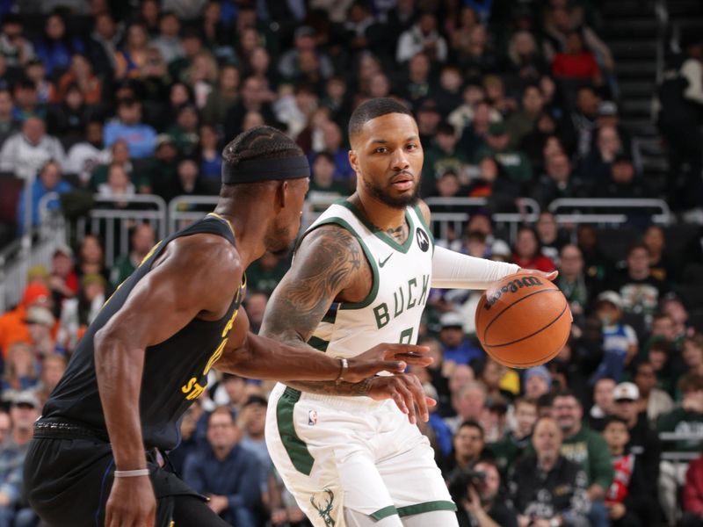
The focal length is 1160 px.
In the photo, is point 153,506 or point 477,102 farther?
point 477,102

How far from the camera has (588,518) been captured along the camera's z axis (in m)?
9.41

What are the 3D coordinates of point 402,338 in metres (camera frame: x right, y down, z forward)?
(0.24, 0.35, 5.38)

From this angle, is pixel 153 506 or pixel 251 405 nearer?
pixel 153 506

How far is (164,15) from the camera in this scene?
51.5 ft

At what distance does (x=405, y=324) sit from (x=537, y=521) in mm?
4445

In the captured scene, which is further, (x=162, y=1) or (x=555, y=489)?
(x=162, y=1)

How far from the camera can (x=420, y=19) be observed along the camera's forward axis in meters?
16.2

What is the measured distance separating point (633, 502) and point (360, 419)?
212 inches

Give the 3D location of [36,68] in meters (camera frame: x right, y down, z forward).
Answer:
(-4.08, -2.52, 14.99)

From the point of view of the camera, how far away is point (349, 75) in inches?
607

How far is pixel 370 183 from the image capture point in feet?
17.8

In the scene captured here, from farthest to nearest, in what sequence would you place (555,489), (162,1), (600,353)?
(162,1) > (600,353) > (555,489)

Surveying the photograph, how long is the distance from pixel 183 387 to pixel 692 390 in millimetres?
7428

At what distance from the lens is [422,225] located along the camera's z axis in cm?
573

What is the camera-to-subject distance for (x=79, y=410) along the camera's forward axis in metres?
3.99

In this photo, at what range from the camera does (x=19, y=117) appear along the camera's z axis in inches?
570

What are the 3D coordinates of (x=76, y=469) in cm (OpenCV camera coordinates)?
(-94, 70, 395)

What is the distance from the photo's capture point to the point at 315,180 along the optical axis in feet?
42.0

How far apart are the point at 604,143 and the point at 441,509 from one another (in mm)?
9852

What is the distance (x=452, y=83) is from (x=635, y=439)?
248 inches

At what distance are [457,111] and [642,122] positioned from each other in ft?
12.4

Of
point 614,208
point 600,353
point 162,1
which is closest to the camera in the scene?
point 600,353
